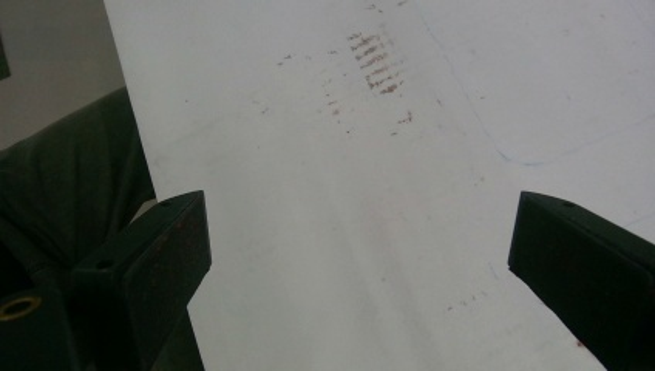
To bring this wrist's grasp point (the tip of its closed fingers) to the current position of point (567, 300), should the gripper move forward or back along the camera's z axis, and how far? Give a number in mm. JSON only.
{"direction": "back", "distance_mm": 35}

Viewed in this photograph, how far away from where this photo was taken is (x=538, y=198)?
87mm

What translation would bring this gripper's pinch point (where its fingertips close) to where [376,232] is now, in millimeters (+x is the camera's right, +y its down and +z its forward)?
(33, 34, 175)

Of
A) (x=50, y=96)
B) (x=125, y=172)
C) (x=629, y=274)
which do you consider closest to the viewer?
(x=629, y=274)

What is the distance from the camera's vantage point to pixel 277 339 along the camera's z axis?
275mm

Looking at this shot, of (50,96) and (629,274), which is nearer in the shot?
(629,274)

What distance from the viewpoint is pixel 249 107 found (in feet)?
1.055

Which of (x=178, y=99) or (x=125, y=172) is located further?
(x=125, y=172)

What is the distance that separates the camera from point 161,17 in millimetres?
352

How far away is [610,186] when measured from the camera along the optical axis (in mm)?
280

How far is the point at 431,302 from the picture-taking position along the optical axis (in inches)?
10.71

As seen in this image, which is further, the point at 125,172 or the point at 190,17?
the point at 125,172

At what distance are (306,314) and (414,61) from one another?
25.0 cm

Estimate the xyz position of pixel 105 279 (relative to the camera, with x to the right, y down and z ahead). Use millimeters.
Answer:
(-37, 16, 56)

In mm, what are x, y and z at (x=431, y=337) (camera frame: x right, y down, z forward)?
(83, 122, 266)

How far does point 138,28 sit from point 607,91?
0.460 metres

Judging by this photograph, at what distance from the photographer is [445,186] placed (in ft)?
0.954

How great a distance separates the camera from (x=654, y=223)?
27.1cm

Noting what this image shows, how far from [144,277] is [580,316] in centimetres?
9.2

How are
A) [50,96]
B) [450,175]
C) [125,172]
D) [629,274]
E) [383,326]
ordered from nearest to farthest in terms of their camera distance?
[629,274] → [383,326] → [450,175] → [125,172] → [50,96]

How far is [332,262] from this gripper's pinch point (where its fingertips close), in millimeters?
182

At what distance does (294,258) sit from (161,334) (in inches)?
8.70

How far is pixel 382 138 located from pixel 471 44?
128 mm

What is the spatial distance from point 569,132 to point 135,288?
34.5cm

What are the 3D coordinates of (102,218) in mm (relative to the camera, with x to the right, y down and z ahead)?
(-317, 48, 472)

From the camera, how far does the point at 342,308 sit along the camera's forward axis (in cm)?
27.6

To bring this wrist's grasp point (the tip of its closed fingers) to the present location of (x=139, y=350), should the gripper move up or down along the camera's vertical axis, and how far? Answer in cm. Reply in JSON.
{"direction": "down", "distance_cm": 2.4}
